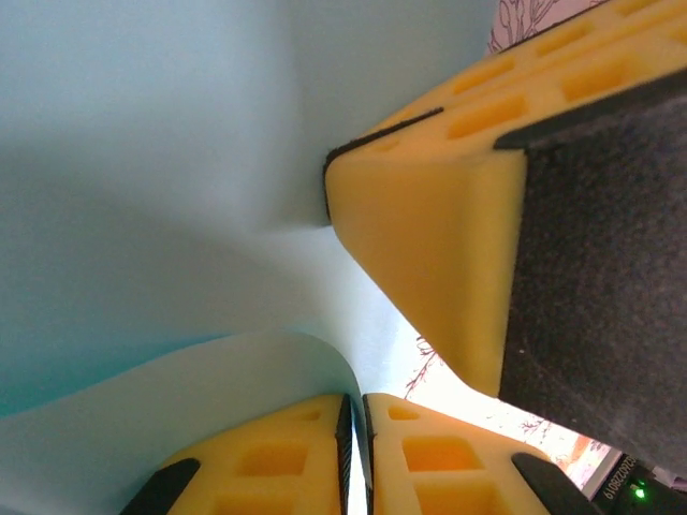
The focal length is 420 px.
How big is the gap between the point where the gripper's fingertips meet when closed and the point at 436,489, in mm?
38

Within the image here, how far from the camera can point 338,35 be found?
68 mm

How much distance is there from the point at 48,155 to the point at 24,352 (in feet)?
0.082

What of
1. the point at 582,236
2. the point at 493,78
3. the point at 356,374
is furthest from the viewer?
the point at 356,374

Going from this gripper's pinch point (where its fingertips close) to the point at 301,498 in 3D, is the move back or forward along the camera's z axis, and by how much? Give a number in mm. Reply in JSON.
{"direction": "back", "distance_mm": 38}

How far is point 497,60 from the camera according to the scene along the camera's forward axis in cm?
7.1

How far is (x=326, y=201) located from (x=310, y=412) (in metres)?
0.040

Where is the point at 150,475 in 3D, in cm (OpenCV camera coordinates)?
(-3.0, 3.4, 6.4)

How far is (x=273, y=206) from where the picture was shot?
2.73 inches

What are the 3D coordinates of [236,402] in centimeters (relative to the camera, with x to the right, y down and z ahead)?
(-1.9, 2.5, 7.3)

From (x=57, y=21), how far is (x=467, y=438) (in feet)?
0.261

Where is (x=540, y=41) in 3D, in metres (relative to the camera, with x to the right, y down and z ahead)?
(0.031, -0.035, 0.067)

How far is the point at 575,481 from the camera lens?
0.822 feet

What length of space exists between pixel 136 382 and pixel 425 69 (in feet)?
0.249

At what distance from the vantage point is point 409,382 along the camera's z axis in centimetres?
10.9

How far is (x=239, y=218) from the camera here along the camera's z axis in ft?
0.218

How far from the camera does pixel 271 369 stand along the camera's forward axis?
77mm

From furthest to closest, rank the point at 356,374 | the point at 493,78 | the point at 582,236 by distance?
the point at 356,374 > the point at 493,78 > the point at 582,236

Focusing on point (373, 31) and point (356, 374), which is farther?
point (356, 374)

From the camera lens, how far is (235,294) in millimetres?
69

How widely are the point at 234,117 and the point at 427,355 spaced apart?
0.078 meters

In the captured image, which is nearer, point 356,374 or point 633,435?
point 633,435

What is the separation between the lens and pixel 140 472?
0.063 metres

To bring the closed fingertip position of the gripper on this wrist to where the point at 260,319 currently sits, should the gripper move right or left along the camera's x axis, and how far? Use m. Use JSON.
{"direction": "left", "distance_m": 0.017}

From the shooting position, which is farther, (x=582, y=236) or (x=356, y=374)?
(x=356, y=374)

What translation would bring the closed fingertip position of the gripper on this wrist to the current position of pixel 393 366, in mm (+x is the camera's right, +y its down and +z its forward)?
(9, -8, 9)

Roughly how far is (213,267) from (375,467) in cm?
3.9
